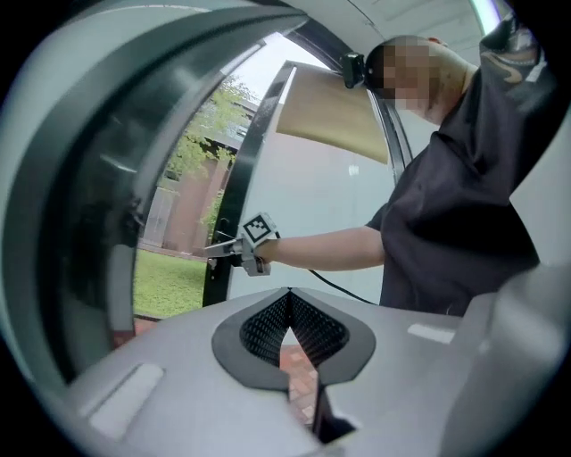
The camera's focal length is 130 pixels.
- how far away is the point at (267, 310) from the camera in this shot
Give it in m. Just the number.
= 0.078
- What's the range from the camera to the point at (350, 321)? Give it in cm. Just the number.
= 6.2
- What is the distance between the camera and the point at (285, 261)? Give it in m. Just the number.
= 0.320
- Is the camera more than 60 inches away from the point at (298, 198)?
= no
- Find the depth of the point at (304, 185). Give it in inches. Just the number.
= 30.4
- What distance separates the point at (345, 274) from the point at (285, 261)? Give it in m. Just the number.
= 0.557
